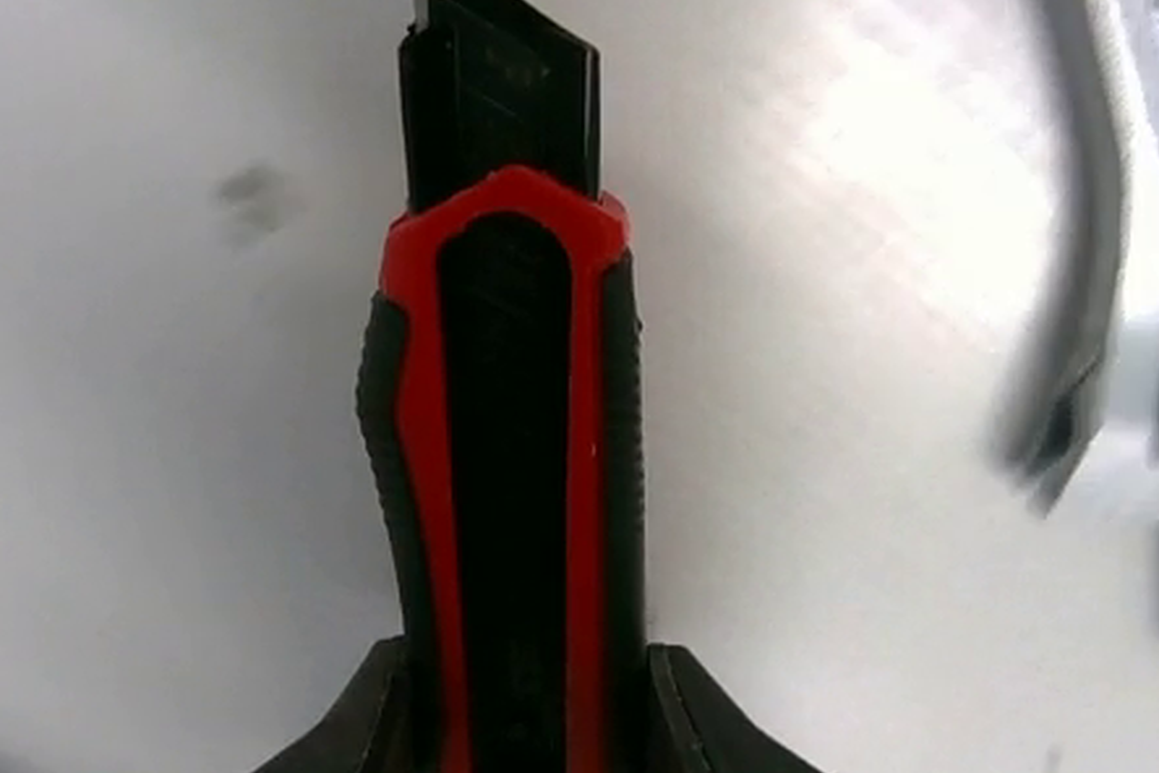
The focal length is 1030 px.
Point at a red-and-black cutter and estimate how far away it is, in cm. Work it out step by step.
Position in the image: (497, 395)
Edges: (385, 510), (641, 502)
Apparent size = sqrt((641 - 385)**2 + (510 - 502)**2) = 256 px
Real size ~ 3.0 cm
Distance = focal length * real size / apparent size = 1030 * 3.0 / 256 = 12.1 cm
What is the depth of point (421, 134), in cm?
10.5
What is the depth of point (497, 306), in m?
0.111
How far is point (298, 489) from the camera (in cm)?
15.3
